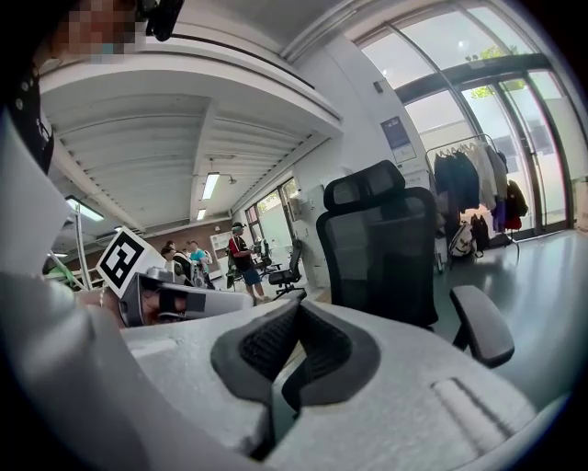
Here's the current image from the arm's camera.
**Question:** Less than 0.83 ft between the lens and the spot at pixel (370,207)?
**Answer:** No.

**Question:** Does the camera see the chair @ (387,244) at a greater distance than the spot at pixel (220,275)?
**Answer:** No.

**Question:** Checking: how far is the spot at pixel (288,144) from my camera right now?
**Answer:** 8.1 ft.

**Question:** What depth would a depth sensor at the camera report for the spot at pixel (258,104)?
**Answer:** 3.8 ft.

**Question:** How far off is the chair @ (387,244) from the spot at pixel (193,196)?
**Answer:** 12.4 ft.

